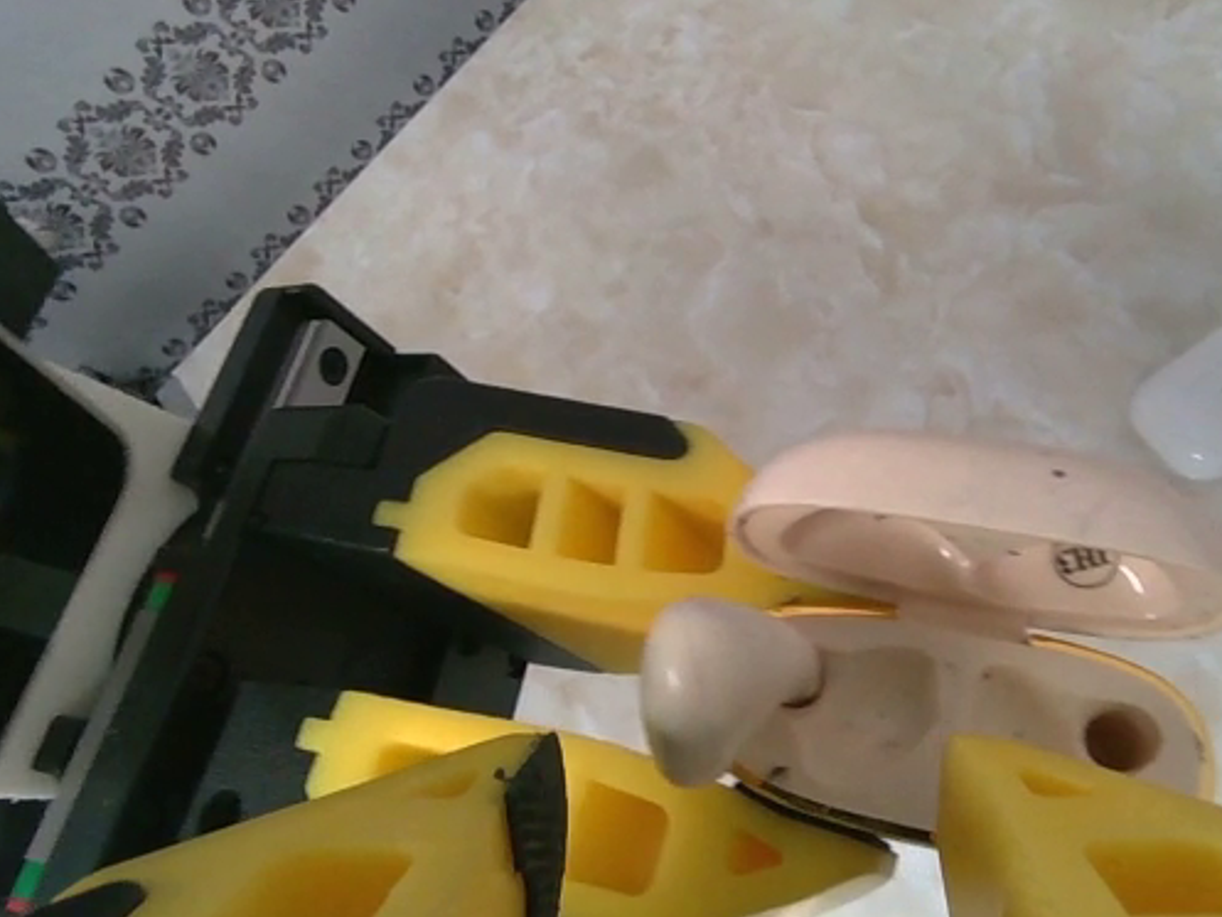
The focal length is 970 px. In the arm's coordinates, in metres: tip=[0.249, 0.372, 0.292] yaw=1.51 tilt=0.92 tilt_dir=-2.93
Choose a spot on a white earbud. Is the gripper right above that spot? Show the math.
White earbud: at (724, 662)
Where the gripper would land: (780, 787)
Offset right in the picture ~ -0.001 m
Offset up in the picture ~ 0.011 m
Picture right, in the arm's axes = (cos(yaw), sin(yaw)) = (cos(1.51), sin(1.51)) = (0.061, 0.998)
Picture up, in the arm's axes = (-sin(yaw), cos(yaw)) = (-0.998, 0.061)
Move = offset right * picture right + offset up * picture up = -0.001 * (0.061, 0.998) + 0.011 * (-0.998, 0.061) = (-0.011, 0.000) m
Goal = tip + move = (0.249, 0.372) + (-0.011, 0.000) = (0.238, 0.372) m
Distance to move = sqrt((-0.011)**2 + 0.000**2) = 0.011 m
Lined up (within 0.02 m)? 0.011 < 0.02, so yes
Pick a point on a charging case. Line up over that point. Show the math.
Charging case: at (974, 551)
Where the gripper would land: (780, 787)
Offset right in the picture ~ 0.023 m
Offset up in the picture ~ 0.022 m
Picture right, in the arm's axes = (cos(yaw), sin(yaw)) = (cos(1.51), sin(1.51)) = (0.061, 0.998)
Picture up, in the arm's axes = (-sin(yaw), cos(yaw)) = (-0.998, 0.061)
Move = offset right * picture right + offset up * picture up = 0.023 * (0.061, 0.998) + 0.022 * (-0.998, 0.061) = (-0.021, 0.024) m
Goal = tip + move = (0.249, 0.372) + (-0.021, 0.024) = (0.228, 0.396) m
Distance to move = sqrt((-0.021)**2 + 0.024**2) = 0.032 m
Lined up before the move (within 0.02 m)? 0.032 >= 0.02, so no
